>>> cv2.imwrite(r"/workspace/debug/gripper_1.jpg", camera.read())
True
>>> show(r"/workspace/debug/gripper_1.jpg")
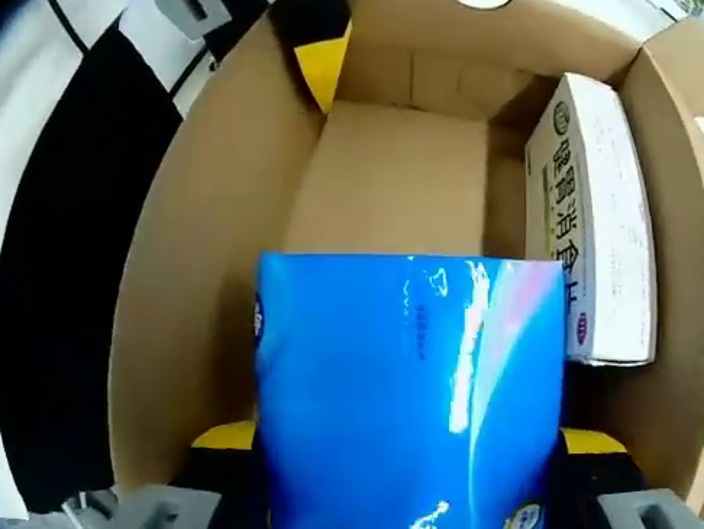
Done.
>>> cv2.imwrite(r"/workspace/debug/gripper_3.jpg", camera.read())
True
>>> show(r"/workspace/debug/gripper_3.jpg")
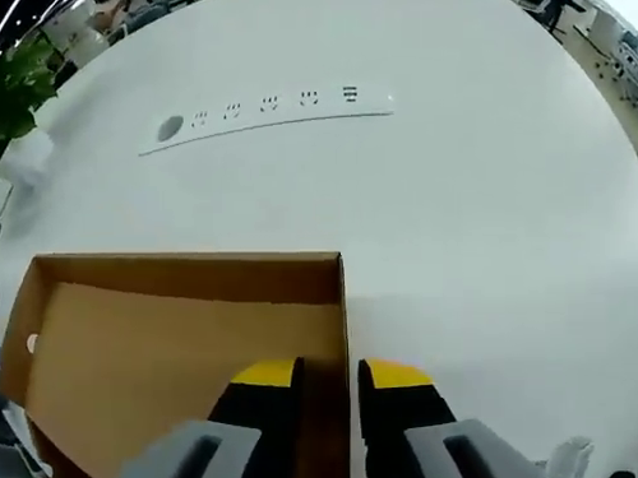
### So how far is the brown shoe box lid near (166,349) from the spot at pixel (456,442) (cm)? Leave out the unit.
16.7

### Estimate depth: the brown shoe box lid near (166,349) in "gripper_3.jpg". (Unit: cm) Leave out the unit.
14.5

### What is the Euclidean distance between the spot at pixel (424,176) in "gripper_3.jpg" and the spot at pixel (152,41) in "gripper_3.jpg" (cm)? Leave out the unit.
67.6

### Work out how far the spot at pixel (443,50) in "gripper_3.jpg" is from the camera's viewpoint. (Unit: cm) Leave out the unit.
26.2

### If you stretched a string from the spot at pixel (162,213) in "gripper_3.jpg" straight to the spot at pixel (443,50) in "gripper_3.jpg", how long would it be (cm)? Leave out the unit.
39.0

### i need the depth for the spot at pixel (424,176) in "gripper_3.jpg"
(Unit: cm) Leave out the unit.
20.6

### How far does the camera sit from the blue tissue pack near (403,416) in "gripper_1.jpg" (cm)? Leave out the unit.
6.9

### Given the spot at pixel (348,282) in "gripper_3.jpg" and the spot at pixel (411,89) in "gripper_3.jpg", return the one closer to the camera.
spot at pixel (348,282) in "gripper_3.jpg"

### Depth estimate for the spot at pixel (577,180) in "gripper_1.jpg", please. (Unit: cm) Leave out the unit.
8.1

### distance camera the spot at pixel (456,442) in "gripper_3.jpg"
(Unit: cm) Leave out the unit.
5.0

